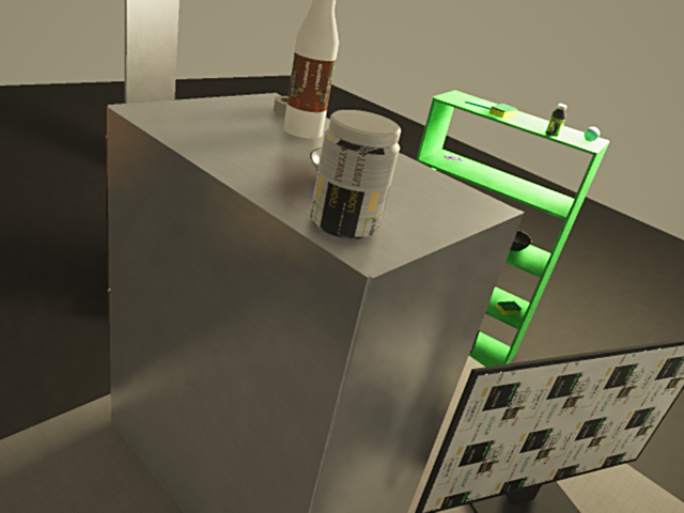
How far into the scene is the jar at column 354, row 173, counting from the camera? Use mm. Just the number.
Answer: 564
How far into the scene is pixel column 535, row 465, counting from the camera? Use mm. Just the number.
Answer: 1052
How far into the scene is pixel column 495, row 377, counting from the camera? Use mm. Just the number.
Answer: 852
